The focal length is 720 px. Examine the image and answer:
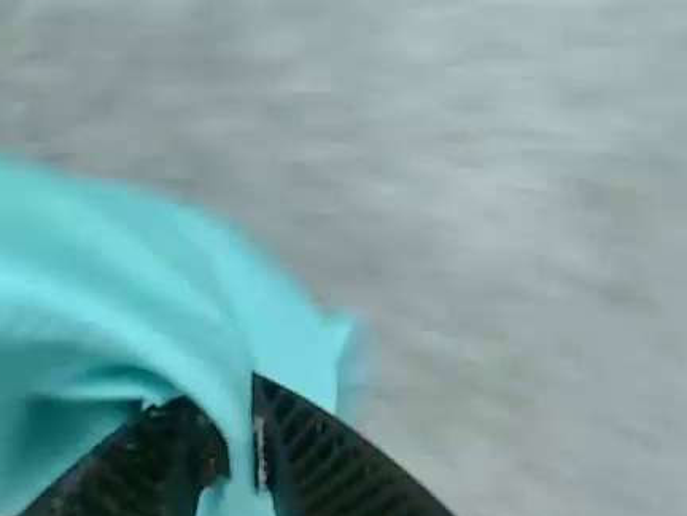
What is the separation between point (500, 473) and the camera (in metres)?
0.206

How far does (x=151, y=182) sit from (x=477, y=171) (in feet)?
0.281

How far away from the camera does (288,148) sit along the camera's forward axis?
0.184 meters

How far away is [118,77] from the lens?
173 millimetres

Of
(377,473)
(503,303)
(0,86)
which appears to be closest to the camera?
(377,473)

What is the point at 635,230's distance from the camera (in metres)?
0.210

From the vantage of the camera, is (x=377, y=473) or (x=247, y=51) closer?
(x=377, y=473)

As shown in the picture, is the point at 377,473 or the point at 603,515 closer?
the point at 377,473

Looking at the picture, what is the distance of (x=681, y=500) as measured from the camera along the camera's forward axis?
0.222m

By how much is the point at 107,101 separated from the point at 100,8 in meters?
0.021

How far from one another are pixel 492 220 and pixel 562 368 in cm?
4.8

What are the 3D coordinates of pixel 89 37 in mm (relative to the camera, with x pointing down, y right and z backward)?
(-52, -60, -171)

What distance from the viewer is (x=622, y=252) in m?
0.210

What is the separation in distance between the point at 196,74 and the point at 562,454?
5.73 inches

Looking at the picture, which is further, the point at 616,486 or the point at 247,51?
the point at 616,486

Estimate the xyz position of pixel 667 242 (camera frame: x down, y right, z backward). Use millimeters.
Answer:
(-4, 91, -213)

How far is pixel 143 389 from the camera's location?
0.129 metres

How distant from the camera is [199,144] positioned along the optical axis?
0.586 ft

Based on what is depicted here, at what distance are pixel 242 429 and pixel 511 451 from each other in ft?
0.359

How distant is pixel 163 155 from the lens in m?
0.177

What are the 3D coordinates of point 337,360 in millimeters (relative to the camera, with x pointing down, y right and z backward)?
(27, -1, -191)

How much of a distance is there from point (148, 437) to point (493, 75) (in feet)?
0.439

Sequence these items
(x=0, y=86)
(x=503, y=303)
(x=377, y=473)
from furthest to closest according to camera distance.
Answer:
(x=503, y=303) → (x=0, y=86) → (x=377, y=473)
